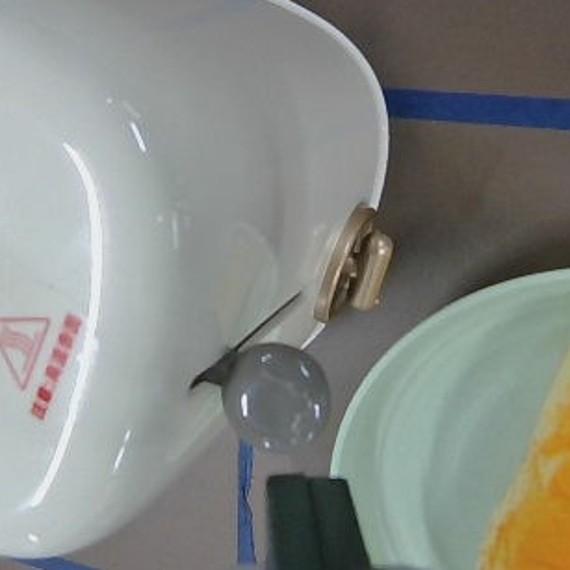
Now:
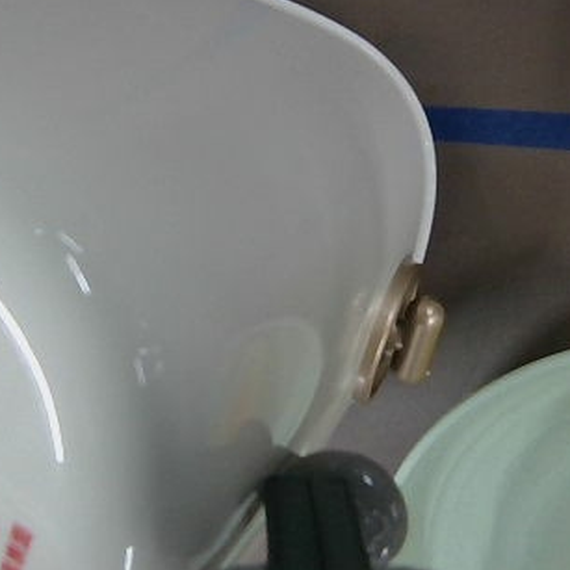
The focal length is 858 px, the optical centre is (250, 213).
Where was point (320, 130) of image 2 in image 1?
[309, 95]
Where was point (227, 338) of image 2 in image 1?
[252, 238]
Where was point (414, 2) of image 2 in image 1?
[375, 2]
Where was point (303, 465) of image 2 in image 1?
moved
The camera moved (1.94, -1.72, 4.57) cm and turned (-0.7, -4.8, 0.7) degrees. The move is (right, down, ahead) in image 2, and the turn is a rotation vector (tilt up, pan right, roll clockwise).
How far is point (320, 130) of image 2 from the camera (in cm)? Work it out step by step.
In image 1: (309, 95)
Lens distortion: small
With the camera's turn undone = (309, 95) rotated by (0.7, 4.8, -0.7) degrees = (380, 82)
Disparity in x = 380 - 320 = 60 px
Pixels from centre = 380 - 250 = 130 px
Depth = (focal length · move right - pixels from centre · move ahead) / disparity = (858 · 1.94 - 130 · 4.57) / 60 = (1664.52 - 594.1) / 60 = 1070.42 / 60 = 17.8 cm
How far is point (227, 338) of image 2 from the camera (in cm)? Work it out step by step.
In image 1: (252, 238)
Lens distortion: small
With the camera's turn undone = (252, 238) rotated by (0.7, 4.8, -0.7) degrees = (324, 227)
Disparity in y = 227 - 338 = -111 px
Pixels from centre = 227 - 213 = 14 px
Depth = (focal length · move down - pixels from centre · move ahead) / disparity = (858 · (-1.72) - 14 · 4.57) / (-111) = (-1475.76 - 63.98) / (-111) = -1539.74 / (-111) = 13.9 cm
